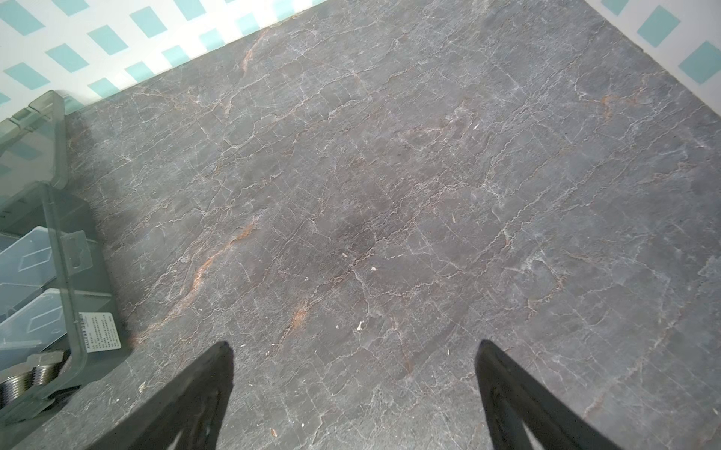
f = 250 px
point column 177, row 137 depth (cm): 31.9
point column 578, row 241 depth (cm): 21.4
point column 551, row 103 depth (cm): 26.1
point column 644, row 247 depth (cm): 20.6
the box at column 78, row 311 depth (cm): 21.0
point column 455, row 216 depth (cm): 23.6
